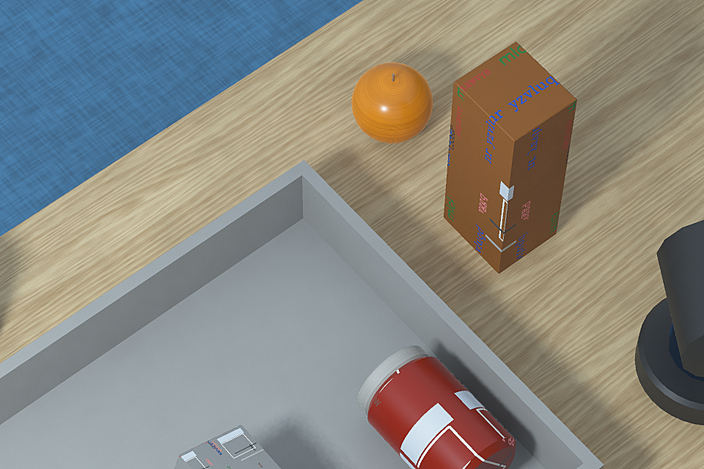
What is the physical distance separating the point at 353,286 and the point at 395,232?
0.072 meters

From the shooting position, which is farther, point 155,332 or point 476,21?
point 476,21

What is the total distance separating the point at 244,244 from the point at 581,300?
1.025ft

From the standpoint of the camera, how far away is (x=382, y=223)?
2057 millimetres

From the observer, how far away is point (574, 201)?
2.072 m

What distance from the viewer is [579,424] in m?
1.944

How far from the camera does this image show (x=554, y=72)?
2.153 m

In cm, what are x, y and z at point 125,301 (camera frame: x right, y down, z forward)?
(-20.0, 5.9, 193.5)

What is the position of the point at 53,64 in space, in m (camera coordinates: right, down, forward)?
(-0.427, -0.244, 3.148)

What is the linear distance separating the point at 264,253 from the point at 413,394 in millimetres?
245

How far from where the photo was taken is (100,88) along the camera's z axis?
10.253ft

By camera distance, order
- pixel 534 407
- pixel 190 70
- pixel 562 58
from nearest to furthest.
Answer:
pixel 534 407
pixel 562 58
pixel 190 70

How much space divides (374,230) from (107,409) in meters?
0.305

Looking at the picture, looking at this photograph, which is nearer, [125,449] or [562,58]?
[125,449]

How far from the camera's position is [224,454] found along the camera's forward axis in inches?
71.29

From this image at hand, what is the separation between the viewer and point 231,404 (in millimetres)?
1950

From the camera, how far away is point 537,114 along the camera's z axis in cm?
186.1
